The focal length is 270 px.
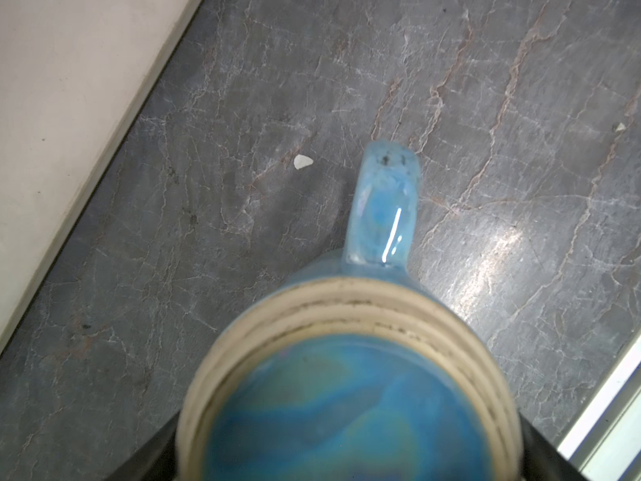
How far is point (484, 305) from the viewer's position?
0.16 m

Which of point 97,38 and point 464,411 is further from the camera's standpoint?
point 97,38

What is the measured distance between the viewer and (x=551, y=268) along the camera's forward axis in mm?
151

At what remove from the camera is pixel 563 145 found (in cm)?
14.7

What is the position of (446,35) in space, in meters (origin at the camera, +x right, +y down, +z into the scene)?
(0.078, -0.119, 0.157)

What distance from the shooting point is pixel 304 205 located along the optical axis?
177 millimetres

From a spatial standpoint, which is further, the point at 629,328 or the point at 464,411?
the point at 629,328

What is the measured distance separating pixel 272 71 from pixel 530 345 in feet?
0.76

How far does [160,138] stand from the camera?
0.635ft

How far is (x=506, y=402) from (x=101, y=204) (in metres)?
0.25

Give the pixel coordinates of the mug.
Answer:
[352, 354]

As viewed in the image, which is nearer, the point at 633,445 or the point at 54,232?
the point at 633,445

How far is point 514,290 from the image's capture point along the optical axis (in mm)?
156

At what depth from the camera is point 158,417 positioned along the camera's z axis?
0.20 meters

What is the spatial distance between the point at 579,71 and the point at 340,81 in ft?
0.47

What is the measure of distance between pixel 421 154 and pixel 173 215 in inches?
6.64

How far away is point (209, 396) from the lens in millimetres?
67

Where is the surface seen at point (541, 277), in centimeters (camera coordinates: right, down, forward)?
(13.7, 2.2, 15.2)
